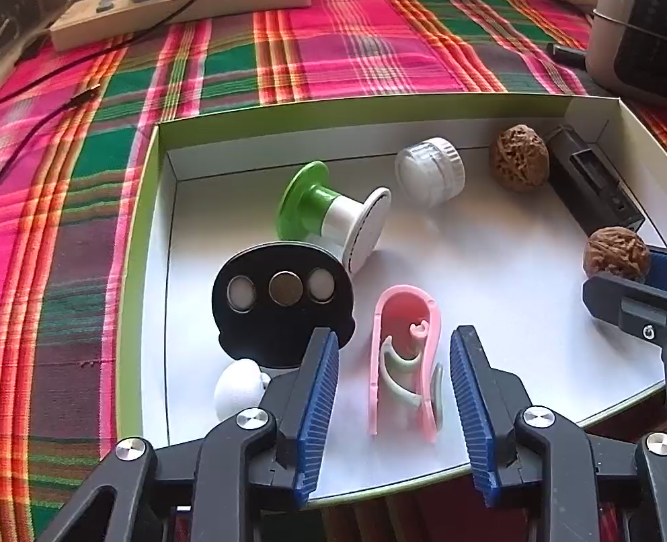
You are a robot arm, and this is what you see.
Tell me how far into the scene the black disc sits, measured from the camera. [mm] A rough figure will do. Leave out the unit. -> 128
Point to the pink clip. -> (406,368)
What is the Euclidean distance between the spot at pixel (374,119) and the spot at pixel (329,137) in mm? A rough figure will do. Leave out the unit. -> 22
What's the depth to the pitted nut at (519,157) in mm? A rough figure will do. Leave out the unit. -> 165
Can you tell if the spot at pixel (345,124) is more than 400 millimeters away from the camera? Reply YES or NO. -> NO.
